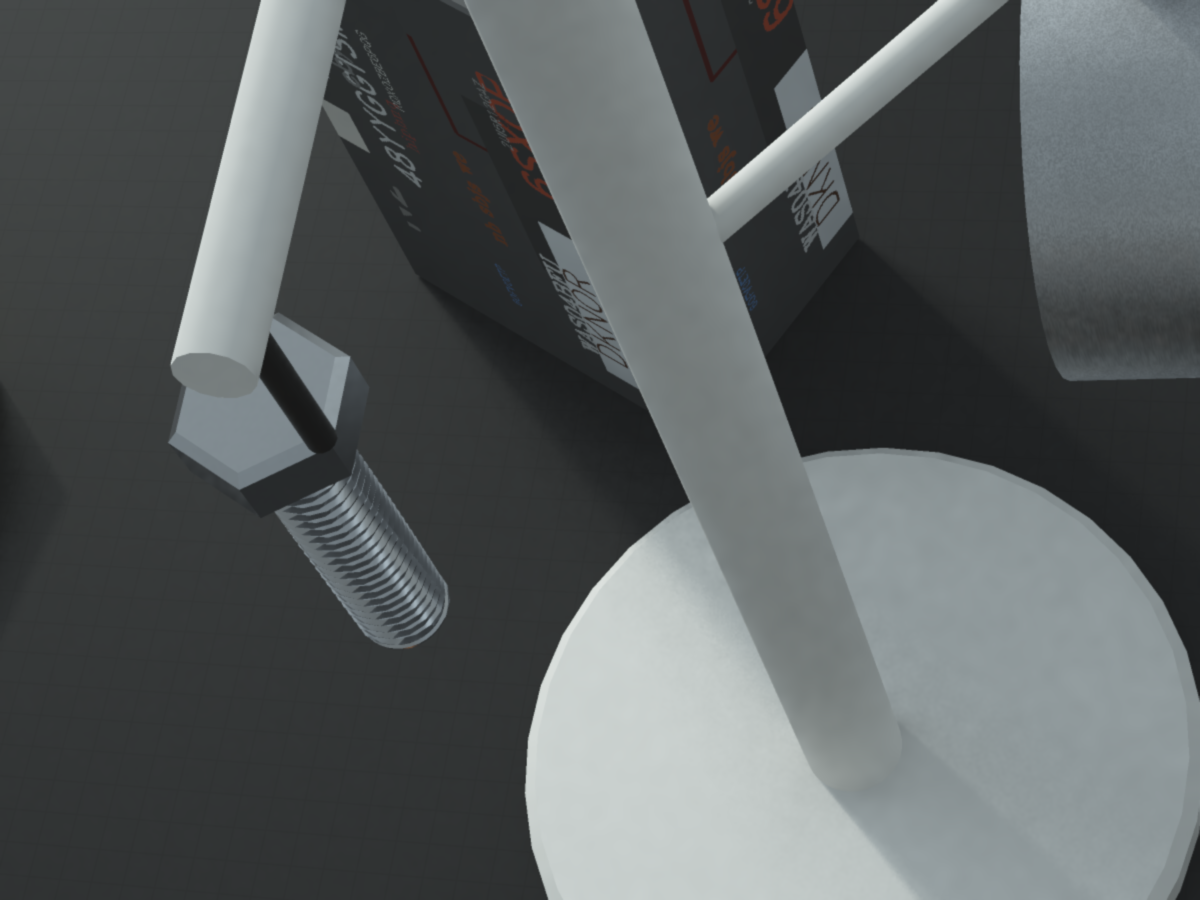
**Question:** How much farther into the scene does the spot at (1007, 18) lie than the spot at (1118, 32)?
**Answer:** 26.4 cm

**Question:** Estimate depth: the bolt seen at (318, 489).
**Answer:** 29.8 cm

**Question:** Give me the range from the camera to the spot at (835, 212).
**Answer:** 66.7 cm

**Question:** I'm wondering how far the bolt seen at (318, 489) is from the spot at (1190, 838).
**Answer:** 33.4 cm

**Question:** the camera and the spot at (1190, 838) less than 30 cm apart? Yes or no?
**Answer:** no

